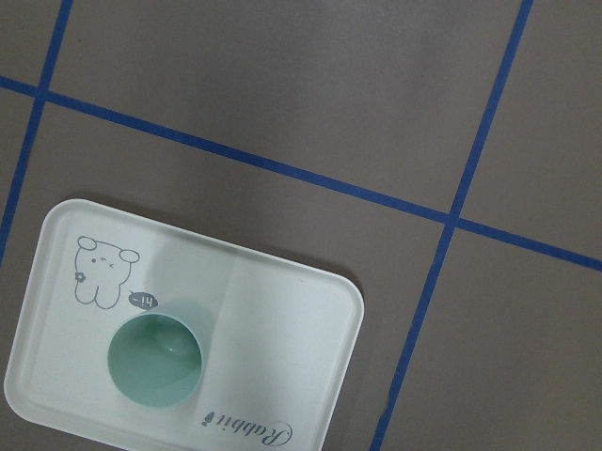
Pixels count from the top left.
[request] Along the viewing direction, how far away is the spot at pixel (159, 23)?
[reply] about 15.1 inches
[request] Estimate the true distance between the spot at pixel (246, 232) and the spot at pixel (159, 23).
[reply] about 7.9 inches
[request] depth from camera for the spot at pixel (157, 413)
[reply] about 16.5 inches
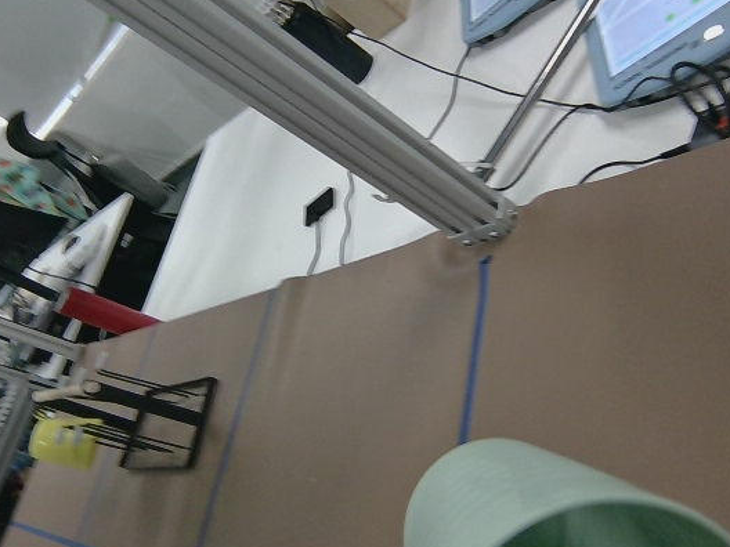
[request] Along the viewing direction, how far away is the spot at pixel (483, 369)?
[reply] about 22.7 inches
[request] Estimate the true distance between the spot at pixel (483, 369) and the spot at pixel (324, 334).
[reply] about 10.4 inches
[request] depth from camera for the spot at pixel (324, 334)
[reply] about 31.1 inches
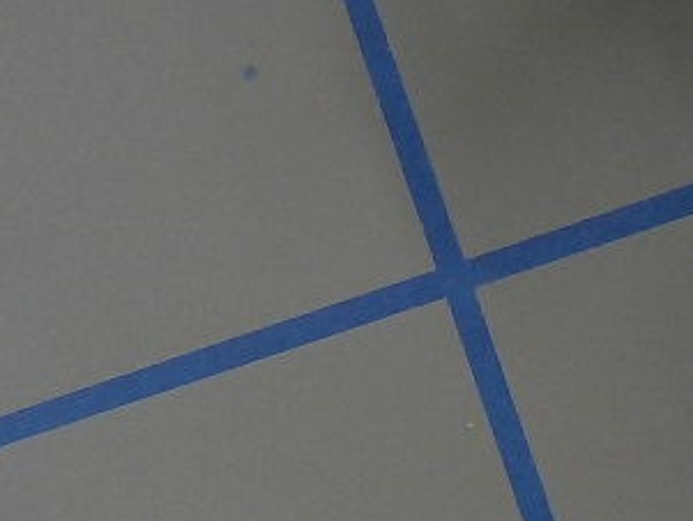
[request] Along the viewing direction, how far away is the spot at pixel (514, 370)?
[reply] about 14.1 inches
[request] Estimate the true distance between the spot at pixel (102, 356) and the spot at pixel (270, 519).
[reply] about 3.2 inches
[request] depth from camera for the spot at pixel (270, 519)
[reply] about 14.2 inches
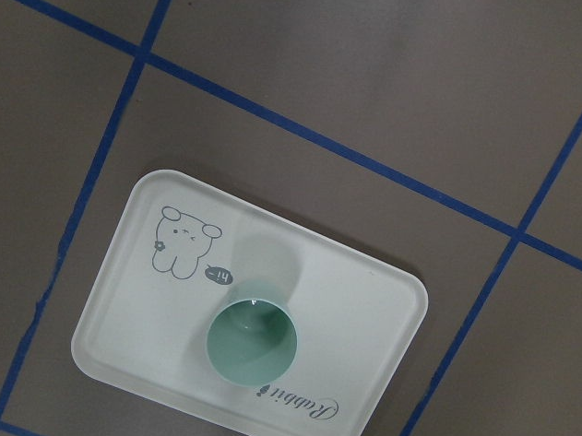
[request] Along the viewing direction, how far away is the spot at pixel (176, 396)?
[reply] about 17.5 inches
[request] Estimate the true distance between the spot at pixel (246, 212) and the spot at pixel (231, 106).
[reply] about 4.0 inches
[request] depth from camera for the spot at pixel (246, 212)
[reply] about 16.4 inches
